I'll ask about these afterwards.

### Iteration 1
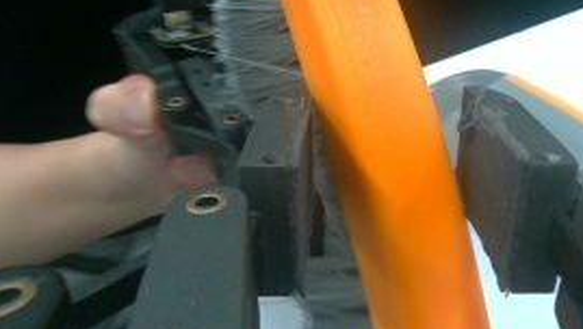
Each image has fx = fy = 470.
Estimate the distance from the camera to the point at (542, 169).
Estimated at 6.7 centimeters.
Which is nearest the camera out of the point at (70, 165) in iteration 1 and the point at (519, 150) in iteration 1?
Looks like the point at (519, 150) in iteration 1.

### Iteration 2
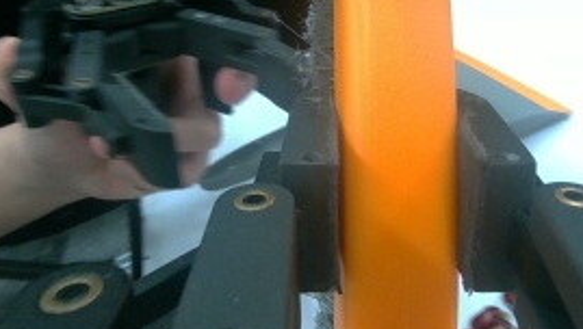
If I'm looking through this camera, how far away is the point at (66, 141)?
Somewhere near 26.3 centimeters.
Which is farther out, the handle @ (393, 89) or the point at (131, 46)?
The point at (131, 46), I'd say.

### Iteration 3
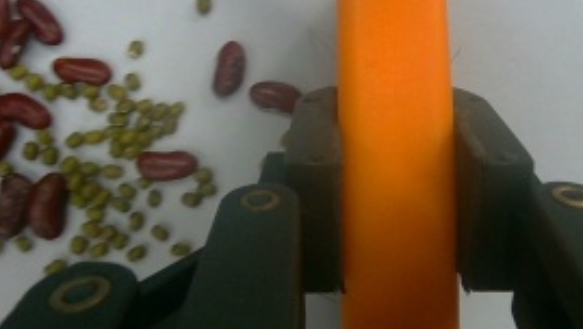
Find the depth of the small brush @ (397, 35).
7.6 centimeters, roughly.

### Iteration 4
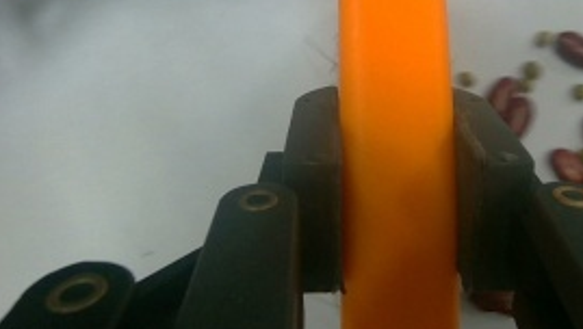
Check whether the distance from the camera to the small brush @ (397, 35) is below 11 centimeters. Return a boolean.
true
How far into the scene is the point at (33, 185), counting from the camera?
20.2 centimeters.
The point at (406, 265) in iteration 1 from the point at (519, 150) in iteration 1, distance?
About 2.9 centimeters apart.

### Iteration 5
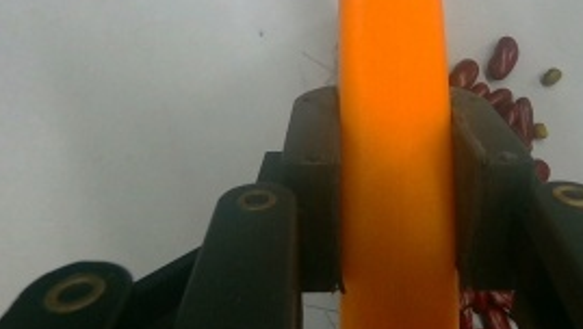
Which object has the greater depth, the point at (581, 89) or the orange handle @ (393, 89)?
The point at (581, 89) is the more distant one.
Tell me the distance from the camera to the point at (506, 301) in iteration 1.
Depth: 24.7 centimeters.
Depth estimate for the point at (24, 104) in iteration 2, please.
17.8 centimeters or so.
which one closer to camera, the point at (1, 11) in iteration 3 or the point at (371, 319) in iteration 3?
The point at (371, 319) in iteration 3.
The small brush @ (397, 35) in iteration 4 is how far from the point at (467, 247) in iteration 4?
Roughly 3.8 centimeters in a straight line.
